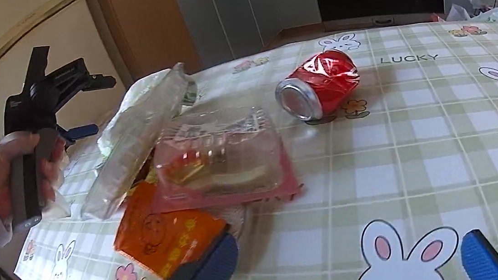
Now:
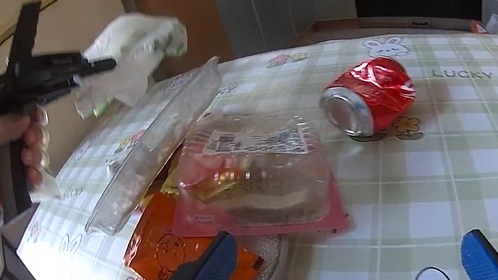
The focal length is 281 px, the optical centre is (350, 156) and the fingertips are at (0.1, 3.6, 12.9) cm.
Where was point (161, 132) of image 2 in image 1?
[139, 128]
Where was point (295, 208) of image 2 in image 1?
[255, 181]
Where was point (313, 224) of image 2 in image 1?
[270, 192]
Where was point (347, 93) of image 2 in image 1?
[298, 83]
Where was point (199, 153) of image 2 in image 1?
[171, 140]
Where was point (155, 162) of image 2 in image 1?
[136, 154]
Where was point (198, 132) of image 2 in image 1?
[171, 126]
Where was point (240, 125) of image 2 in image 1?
[206, 119]
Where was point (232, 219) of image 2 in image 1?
[202, 194]
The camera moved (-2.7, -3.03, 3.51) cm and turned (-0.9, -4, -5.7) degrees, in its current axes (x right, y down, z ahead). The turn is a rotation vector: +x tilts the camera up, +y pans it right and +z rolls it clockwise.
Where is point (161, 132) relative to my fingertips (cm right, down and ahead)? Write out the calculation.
In image 1: (139, 128)
Lens distortion: too large to triangulate
Depth by eye ≈ 18.6 cm
Right of the camera ≈ -15.1 cm
Down from the camera ≈ -1.9 cm
From the fingertips = (right, down, depth) - fingertips = (-15.1, -1.9, 18.6) - (0.1, 3.6, 12.9) = (-15.2, -5.5, 5.7) cm
Would closing now pinch that exact spot? no
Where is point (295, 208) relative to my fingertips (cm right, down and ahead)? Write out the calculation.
In image 1: (255, 181)
Lens distortion: small
With the camera's turn undone = (255, 181) rotated by (0.9, 4, 5.7) degrees = (275, 168)
Disparity in y = 168 - 208 = -40 px
Pixels from centre = 168 - 156 = 12 px
Depth = (focal length * move down - pixels from centre * move ahead) / disparity = (281 * (-3.03) - 12 * 3.51) / (-40) = (-851.43 - 42.12) / (-40) = -893.55 / (-40) = 22.3 cm
Right of the camera ≈ -4.5 cm
Down from the camera ≈ 4.3 cm
From the fingertips = (right, down, depth) - fingertips = (-4.5, 4.3, 22.3) - (0.1, 3.6, 12.9) = (-4.6, 0.7, 9.4) cm
Would closing now pinch that exact spot? no
